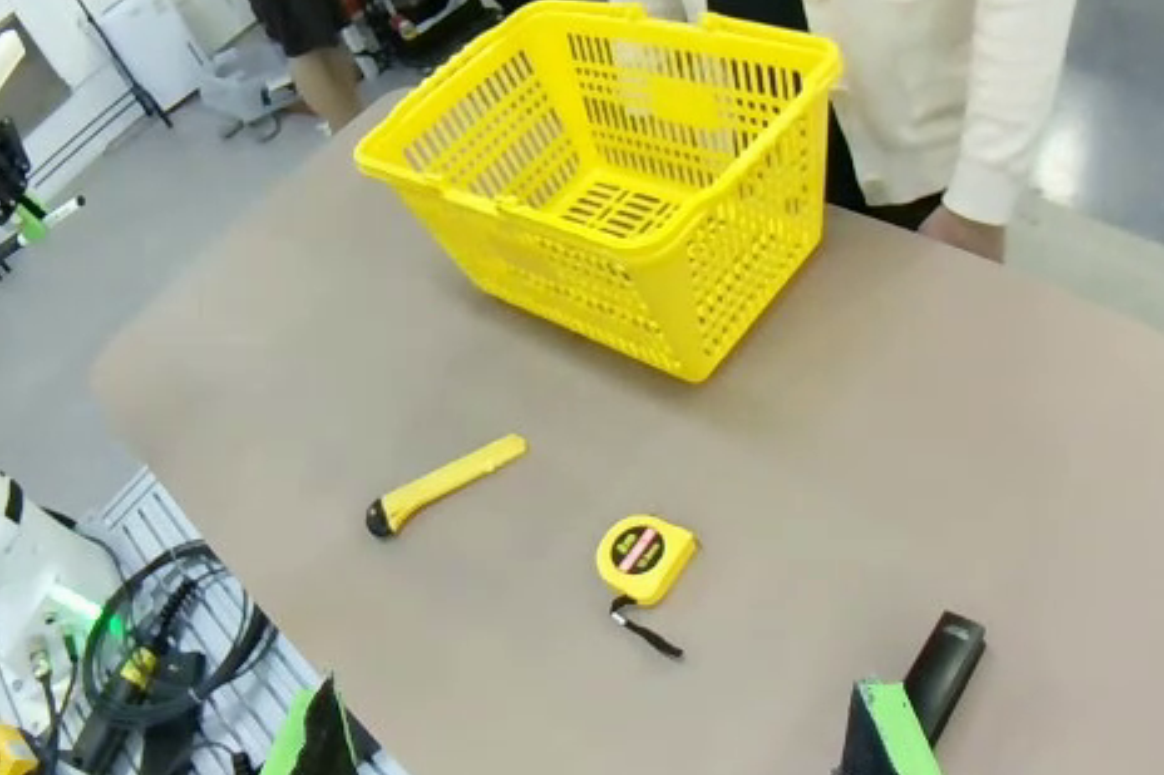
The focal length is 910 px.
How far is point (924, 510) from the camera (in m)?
0.596
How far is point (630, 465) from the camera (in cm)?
69.9
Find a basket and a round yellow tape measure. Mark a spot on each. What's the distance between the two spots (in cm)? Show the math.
Basket: pixel (618, 166), depth ≈ 90.5 cm
Round yellow tape measure: pixel (645, 550), depth ≈ 62.4 cm
Offset in the image plane ≈ 34.8 cm
Depth offset = 90.5 - 62.4 = 28.1 cm
Straight-line distance = √(offset in the image plane² + depth offset²) = √(34.8² + 28.1²) = 44.7 cm
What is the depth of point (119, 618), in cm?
94.9
